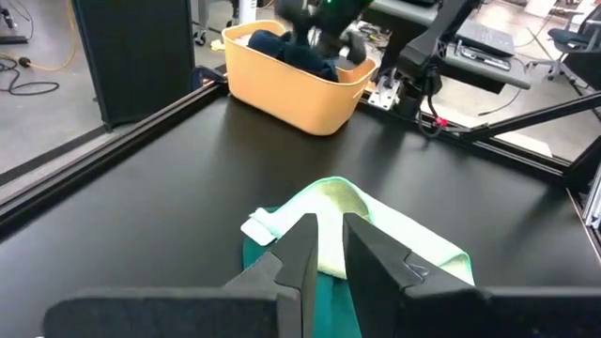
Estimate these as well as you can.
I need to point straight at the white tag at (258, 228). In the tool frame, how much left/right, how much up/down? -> 6.1 cm left, 12.2 cm down.
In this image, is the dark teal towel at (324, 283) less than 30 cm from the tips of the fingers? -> Yep.
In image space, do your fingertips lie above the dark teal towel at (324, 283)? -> Yep.
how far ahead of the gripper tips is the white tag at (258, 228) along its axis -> 20.5 cm.
